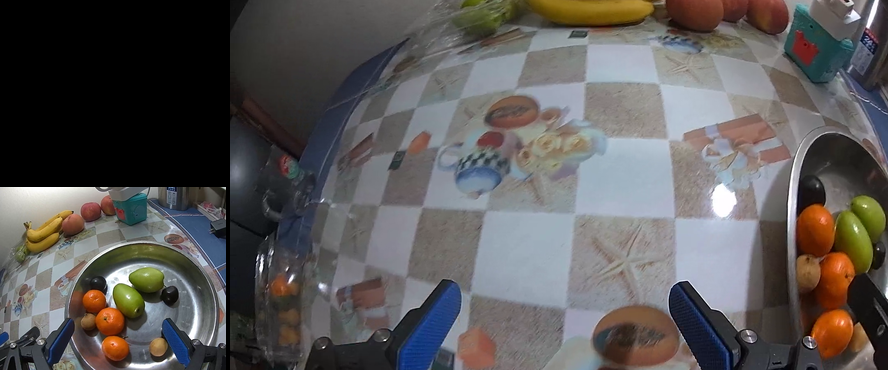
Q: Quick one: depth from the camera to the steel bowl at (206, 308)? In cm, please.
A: 11.8
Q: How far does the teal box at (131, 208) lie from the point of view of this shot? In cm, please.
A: 23.9
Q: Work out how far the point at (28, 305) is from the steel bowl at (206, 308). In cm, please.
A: 38.0
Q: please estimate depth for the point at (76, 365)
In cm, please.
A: 13.3
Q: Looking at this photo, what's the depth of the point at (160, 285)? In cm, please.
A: 14.9
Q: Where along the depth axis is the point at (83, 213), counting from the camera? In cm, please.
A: 32.2
